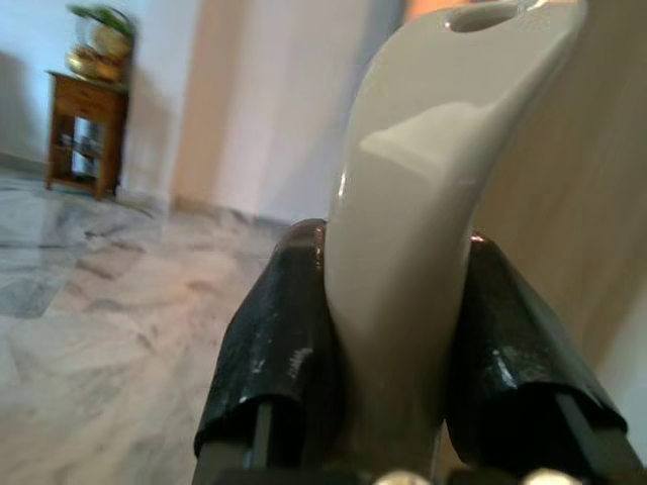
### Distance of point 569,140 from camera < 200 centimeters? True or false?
True

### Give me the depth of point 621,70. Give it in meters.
Maybe 0.743 meters.

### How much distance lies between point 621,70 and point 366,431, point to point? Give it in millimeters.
About 922 millimeters.

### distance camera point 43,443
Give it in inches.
34.9 inches from the camera.

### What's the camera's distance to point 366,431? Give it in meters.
I'd say 0.067 meters.

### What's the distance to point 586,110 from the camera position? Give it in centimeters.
It's roughly 75.3 centimeters from the lens.

